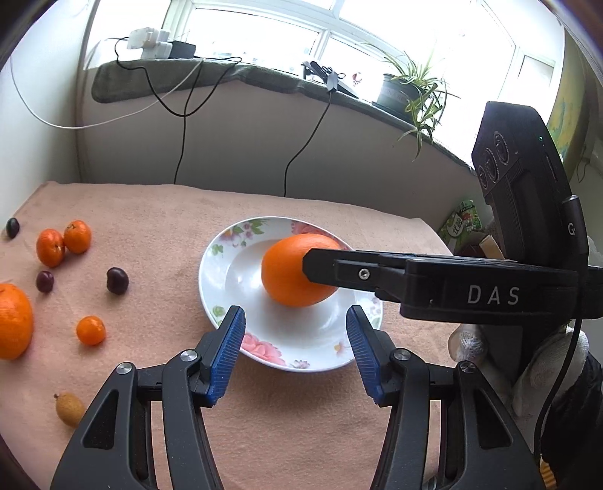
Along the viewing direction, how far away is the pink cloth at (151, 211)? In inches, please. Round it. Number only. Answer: 10
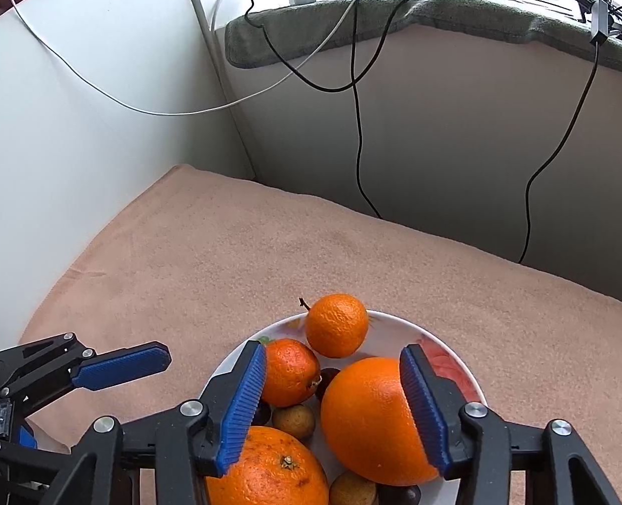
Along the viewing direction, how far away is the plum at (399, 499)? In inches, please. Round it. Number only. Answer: 5
